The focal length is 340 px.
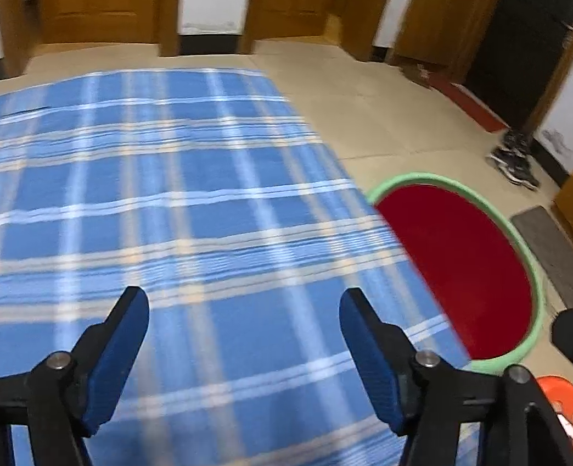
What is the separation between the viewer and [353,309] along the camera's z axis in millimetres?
107

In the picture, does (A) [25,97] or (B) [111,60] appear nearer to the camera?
(A) [25,97]

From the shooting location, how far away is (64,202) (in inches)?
8.83

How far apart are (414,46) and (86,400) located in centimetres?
275.0

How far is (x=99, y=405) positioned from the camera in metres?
0.064

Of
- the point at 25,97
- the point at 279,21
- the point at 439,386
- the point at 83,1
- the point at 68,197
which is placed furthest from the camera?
the point at 279,21

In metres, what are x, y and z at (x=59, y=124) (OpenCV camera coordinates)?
(-0.231, -0.108, 0.276)

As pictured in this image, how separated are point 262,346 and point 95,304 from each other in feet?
0.355

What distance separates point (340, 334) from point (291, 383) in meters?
0.048

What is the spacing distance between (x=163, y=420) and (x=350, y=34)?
8.420ft

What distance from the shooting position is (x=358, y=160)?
4.314 ft

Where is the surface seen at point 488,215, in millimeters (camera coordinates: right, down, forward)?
(261, -17, 379)

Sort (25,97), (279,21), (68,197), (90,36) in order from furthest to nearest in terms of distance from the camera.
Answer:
1. (279,21)
2. (90,36)
3. (25,97)
4. (68,197)

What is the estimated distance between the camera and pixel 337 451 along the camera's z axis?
167mm

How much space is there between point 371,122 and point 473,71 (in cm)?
169.6

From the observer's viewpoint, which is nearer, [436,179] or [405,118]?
[436,179]

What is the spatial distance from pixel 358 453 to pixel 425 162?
1.475 meters

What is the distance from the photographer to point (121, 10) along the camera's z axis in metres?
1.433

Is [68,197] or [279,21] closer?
[68,197]

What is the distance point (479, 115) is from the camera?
2098 mm

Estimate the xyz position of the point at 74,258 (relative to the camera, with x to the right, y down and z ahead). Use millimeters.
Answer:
(-145, 20, 199)

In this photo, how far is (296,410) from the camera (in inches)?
7.04

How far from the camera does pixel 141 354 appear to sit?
17.6 cm
